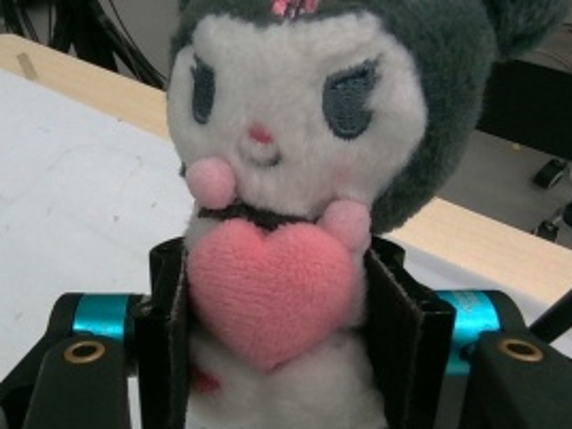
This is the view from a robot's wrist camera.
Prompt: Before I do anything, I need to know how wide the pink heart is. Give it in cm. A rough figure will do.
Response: A gripper closing on the pink heart needs an opening of about 3cm.

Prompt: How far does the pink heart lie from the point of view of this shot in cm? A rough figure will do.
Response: Relative to the camera, the pink heart sits at a depth of 8cm.

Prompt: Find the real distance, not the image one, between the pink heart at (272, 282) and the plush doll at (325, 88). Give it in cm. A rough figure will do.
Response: As the crow flies, the pink heart at (272, 282) to the plush doll at (325, 88) is 3cm.

